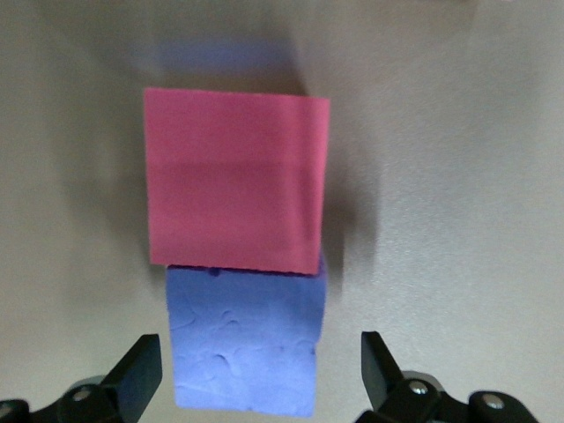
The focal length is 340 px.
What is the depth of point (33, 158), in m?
0.178
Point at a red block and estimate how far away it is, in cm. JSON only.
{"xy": [235, 189], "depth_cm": 11.2}
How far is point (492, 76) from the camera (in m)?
0.157
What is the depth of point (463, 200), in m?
0.169
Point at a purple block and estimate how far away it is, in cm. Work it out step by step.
Pixel: (246, 348)
Edges: (171, 341), (317, 341)
Apparent span = 317 − 171 = 146 px
True span ≈ 5.6 cm
Depth = focal length × true span / apparent span = 340 × 5.6 / 146 = 13.0 cm
